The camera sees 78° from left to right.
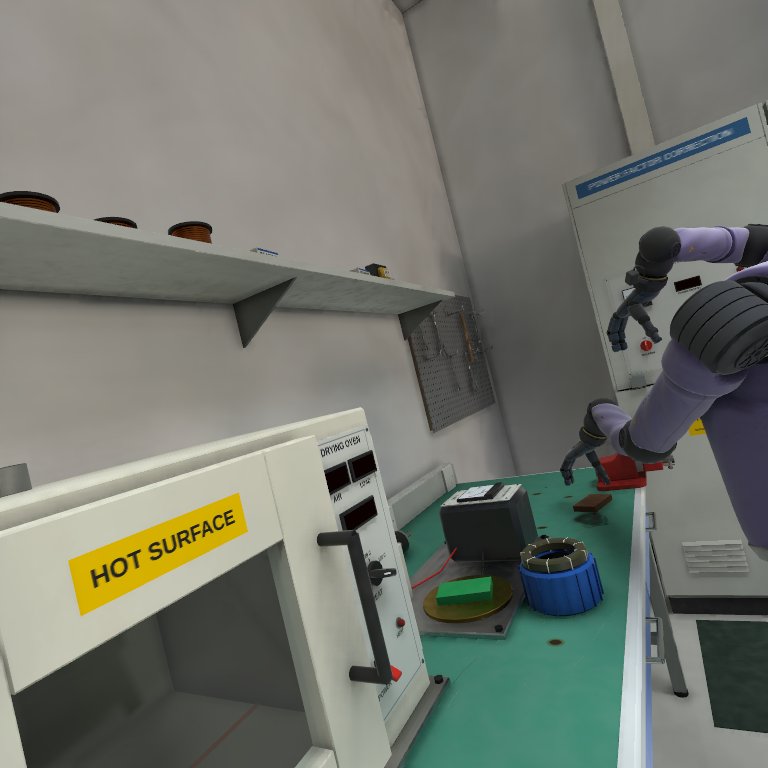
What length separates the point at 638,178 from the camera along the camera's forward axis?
1.909 m

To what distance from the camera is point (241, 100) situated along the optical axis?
1.351 meters

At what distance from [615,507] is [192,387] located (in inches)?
41.72

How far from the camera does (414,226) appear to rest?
2282 millimetres

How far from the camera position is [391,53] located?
100.12 inches

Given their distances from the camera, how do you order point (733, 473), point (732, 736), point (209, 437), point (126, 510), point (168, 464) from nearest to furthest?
1. point (126, 510)
2. point (168, 464)
3. point (733, 473)
4. point (209, 437)
5. point (732, 736)

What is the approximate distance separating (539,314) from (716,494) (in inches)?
48.02

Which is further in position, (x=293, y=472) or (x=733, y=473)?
(x=733, y=473)

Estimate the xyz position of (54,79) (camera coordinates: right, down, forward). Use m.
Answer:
(-0.615, -0.568, 0.886)

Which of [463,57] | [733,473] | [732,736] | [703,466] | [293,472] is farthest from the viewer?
[463,57]

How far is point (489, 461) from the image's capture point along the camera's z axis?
246.6 centimetres

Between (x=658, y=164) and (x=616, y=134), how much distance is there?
65.5 cm

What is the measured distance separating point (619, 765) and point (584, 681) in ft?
0.429

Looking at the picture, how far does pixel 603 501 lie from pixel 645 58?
2270 mm

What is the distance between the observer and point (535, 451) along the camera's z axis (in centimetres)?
274.0

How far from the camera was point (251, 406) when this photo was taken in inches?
44.47

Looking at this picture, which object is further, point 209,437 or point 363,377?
point 363,377

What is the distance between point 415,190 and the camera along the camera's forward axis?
2401mm

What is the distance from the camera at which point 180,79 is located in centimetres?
116.4

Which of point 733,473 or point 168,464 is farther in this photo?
point 733,473

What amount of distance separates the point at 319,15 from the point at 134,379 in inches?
70.47

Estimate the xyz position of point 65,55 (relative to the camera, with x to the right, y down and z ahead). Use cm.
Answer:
(-61.4, -63.3, 91.5)

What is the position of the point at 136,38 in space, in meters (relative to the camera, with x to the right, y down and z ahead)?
(-0.560, -0.781, 1.074)
